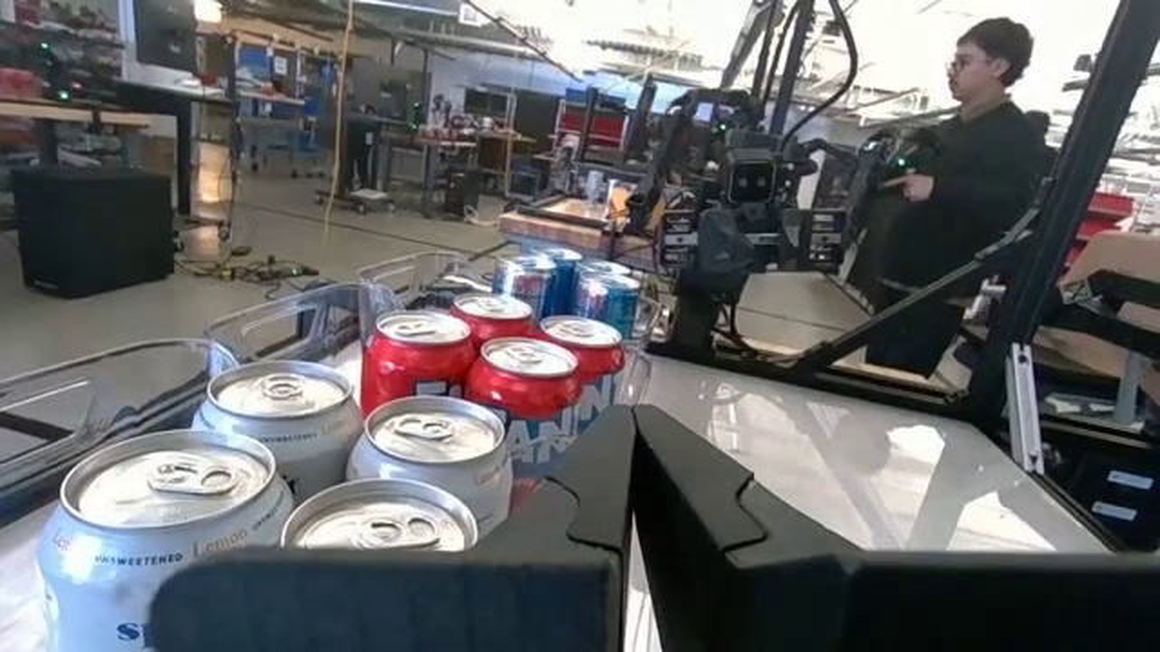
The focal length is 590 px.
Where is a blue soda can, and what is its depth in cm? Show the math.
Pixel: (526, 270)
Opposite edges: (494, 279), (554, 291)
Apparent span = √((554 - 494)² + (291 - 279)²) = 61 px
Actual span ≈ 5.4 cm
Distance = focal length × actual span / apparent span = 590 × 5.4 / 61 = 52.2 cm
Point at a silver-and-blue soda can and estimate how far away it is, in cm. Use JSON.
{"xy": [562, 301], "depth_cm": 52.0}
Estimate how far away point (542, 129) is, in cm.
422.7
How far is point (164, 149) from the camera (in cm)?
357.7
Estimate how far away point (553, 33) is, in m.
3.952
